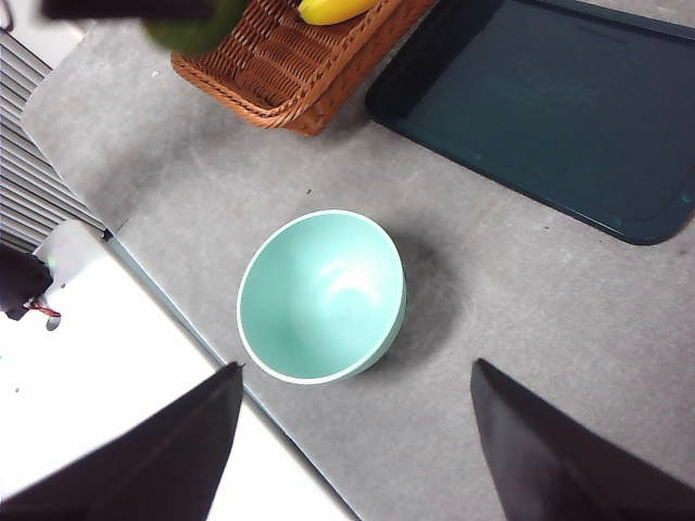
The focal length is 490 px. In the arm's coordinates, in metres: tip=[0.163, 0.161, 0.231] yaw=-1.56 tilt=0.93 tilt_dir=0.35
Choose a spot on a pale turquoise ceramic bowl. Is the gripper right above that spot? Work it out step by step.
Pale turquoise ceramic bowl: at (320, 296)
Going straight down, the gripper lands at: (495, 460)
Offset right in the image ≈ -0.114 m
Offset up in the image ≈ 0.118 m
Image right, in the arm's axes = (cos(yaw), sin(yaw)) = (cos(-1.56), sin(-1.56)) = (0.011, -1.000)
Image up, in the arm's axes = (-sin(yaw), cos(yaw)) = (1.000, 0.011)
Move = offset right × image right + offset up × image up = -0.114 × (0.011, -1.000) + 0.118 × (1.000, 0.011) = (0.117, 0.115) m
Target = tip + move = (0.163, 0.161) + (0.117, 0.115) = (0.280, 0.276) m
Distance to move = √(0.117² + 0.115²) = 0.164 m
Lined up (within 0.02 m)? 0.164 ≥ 0.02, so no
